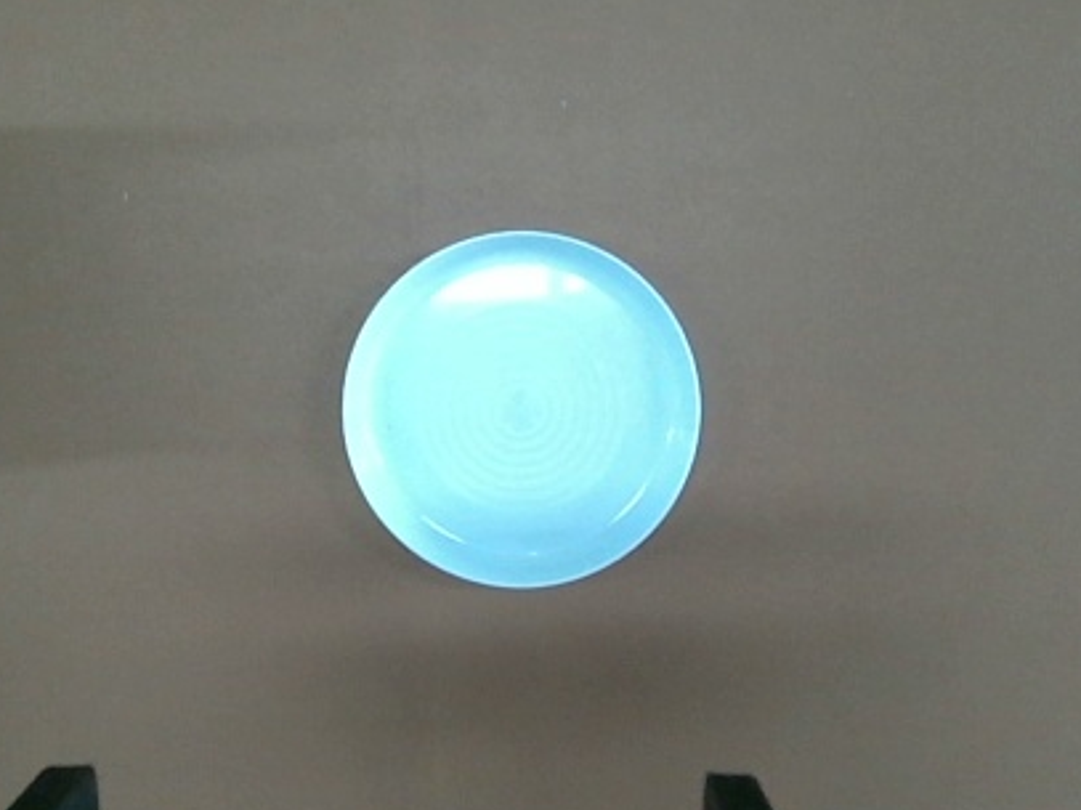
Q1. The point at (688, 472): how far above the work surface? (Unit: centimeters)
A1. 1.9

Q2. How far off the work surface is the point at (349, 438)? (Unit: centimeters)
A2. 1.6

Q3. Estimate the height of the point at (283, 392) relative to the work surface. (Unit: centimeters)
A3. 0.0

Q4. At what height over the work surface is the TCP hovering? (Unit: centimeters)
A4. 39.1

